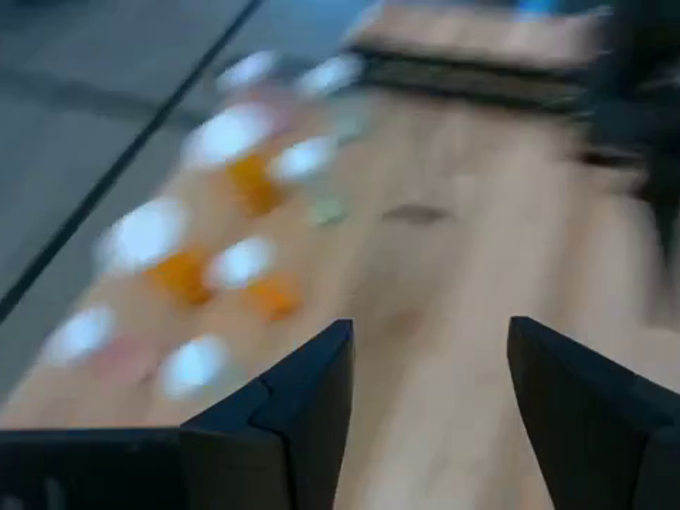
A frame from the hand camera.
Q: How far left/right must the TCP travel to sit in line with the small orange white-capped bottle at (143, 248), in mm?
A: 154 mm to the left
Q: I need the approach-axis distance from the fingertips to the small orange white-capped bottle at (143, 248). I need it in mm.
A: 156 mm
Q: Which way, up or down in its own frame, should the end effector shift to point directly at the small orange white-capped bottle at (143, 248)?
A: down
